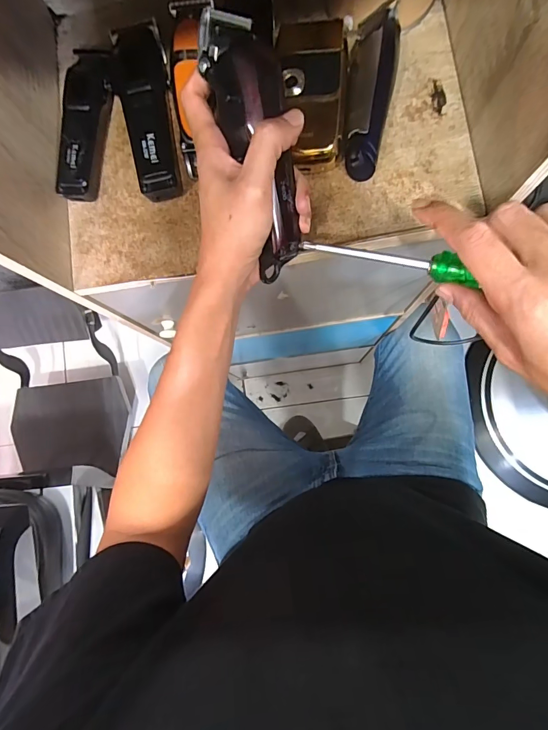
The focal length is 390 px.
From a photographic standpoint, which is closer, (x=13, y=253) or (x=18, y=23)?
(x=13, y=253)

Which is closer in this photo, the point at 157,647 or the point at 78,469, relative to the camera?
the point at 157,647

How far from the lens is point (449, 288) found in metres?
0.280

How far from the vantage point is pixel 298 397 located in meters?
1.216

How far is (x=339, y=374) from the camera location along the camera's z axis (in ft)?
3.910

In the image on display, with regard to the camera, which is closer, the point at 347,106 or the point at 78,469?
the point at 347,106

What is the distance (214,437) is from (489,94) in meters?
0.364

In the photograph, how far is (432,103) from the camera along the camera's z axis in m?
0.356

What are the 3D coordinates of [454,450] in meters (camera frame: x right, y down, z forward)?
(0.279, 0.133, 0.605)

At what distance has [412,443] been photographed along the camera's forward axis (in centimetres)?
60.3

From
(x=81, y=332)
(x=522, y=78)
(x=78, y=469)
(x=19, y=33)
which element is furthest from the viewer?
(x=81, y=332)

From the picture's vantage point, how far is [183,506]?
35.9 cm

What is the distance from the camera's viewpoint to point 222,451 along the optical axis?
1.998ft

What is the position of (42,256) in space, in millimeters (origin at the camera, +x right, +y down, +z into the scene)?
(-196, -92, 328)

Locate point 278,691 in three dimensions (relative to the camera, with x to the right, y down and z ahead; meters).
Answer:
(0.002, 0.174, 0.203)

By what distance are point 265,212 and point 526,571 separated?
0.332m

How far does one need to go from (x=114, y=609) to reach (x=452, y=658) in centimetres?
22.4

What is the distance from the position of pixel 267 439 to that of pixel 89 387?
2.247 feet

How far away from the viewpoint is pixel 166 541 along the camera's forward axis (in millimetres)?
350

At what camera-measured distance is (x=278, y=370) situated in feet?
4.016

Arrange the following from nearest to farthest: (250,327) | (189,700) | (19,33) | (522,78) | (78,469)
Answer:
(189,700) → (522,78) → (19,33) → (250,327) → (78,469)

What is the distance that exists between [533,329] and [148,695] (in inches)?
11.60

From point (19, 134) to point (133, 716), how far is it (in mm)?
417
